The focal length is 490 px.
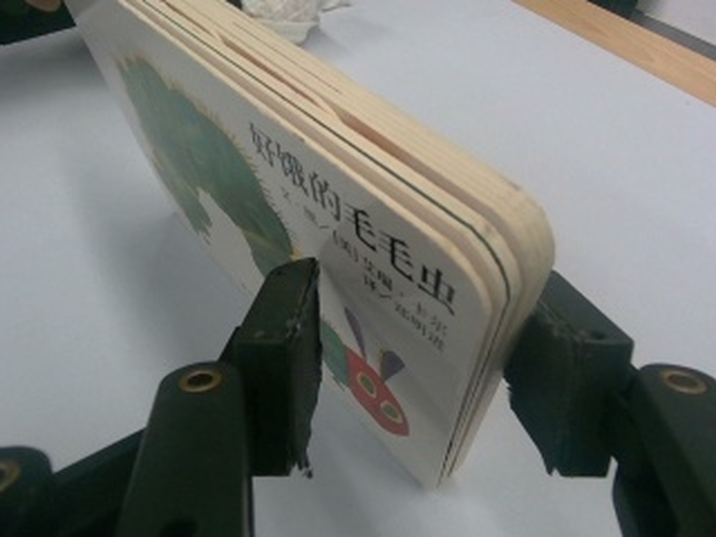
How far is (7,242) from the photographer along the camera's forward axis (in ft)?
0.779

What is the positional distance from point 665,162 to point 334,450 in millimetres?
241

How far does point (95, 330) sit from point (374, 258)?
0.172 metres

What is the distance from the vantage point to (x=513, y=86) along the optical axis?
1.045 feet

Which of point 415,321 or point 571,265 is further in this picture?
point 571,265

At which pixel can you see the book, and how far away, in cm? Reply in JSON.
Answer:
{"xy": [341, 191], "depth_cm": 7.6}

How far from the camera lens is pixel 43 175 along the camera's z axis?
269 millimetres

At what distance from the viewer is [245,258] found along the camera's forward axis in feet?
0.588

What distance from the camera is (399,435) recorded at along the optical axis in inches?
5.56

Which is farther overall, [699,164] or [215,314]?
[699,164]

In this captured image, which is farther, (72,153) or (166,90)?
(72,153)

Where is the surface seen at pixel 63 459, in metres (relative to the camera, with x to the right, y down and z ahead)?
(-0.104, 0.068, 0.172)

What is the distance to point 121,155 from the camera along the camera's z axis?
279 mm

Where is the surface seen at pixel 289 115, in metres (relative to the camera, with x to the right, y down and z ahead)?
(-0.011, -0.025, 0.080)

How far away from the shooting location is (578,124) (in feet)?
0.958

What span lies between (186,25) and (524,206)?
0.079 metres

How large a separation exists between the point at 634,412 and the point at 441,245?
1.46 inches

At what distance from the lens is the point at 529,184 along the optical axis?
25.8 centimetres
